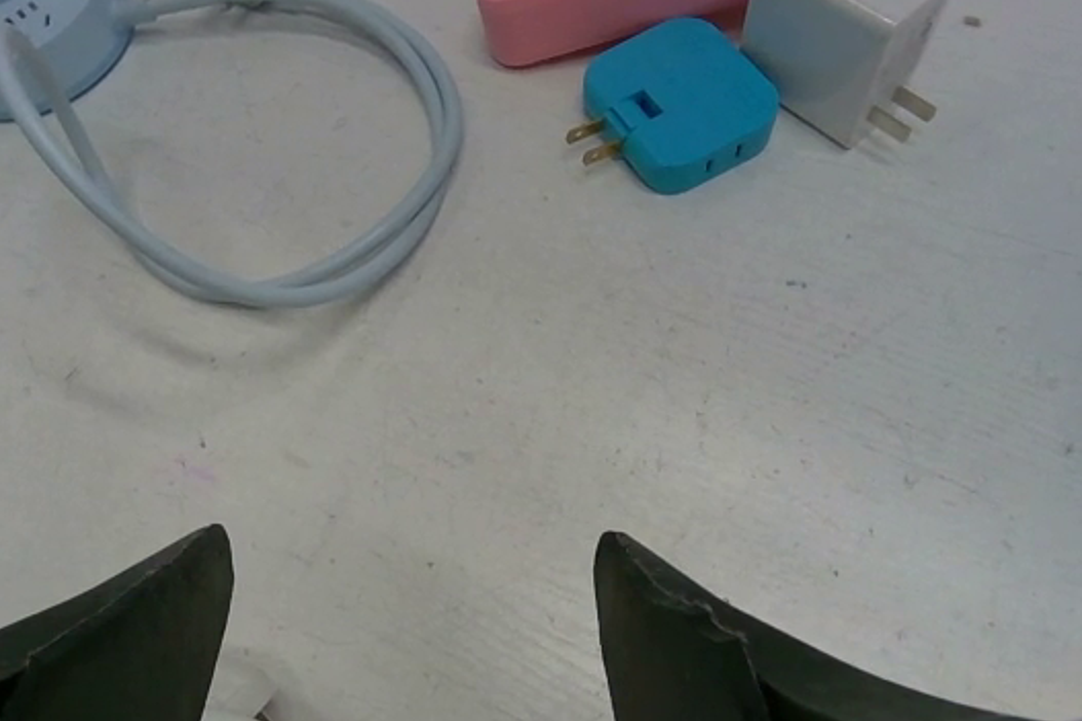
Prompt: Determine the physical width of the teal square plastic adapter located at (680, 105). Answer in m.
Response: approx. 0.071 m

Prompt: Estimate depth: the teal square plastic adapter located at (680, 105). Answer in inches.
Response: approx. 11.7 in

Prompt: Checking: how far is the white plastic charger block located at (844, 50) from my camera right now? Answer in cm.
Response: approx. 26.7 cm

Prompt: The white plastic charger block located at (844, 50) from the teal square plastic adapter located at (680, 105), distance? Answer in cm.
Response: approx. 5.6 cm

